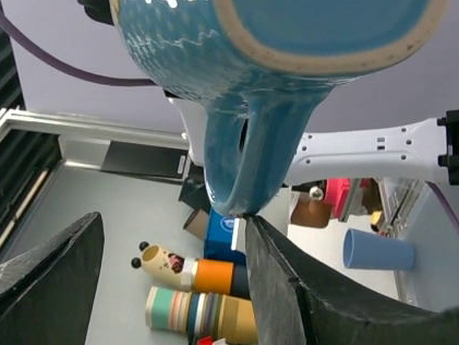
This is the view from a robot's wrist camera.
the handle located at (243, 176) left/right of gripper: Right.
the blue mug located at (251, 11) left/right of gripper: Right.
